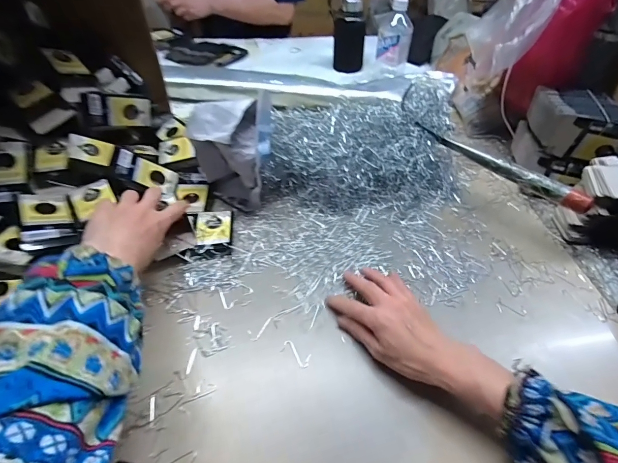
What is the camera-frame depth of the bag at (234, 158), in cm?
50.4
